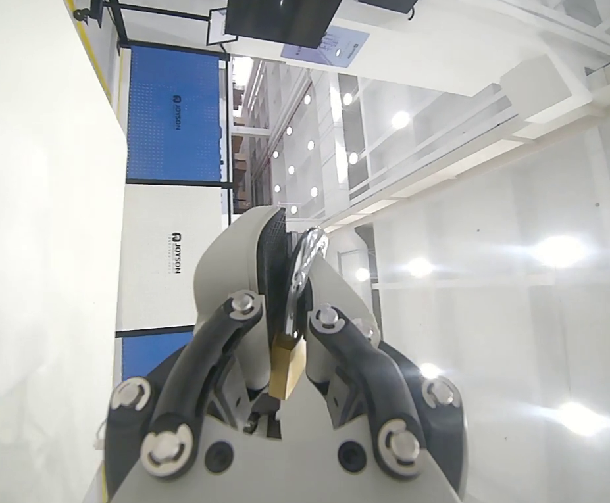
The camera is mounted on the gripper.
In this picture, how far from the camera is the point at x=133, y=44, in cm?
300.1 centimetres

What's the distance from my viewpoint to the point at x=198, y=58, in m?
3.193 metres

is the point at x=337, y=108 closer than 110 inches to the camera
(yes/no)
no

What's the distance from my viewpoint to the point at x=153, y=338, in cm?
287.6 centimetres

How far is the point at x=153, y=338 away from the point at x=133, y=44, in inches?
117.0 inches

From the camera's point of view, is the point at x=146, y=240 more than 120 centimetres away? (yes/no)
yes

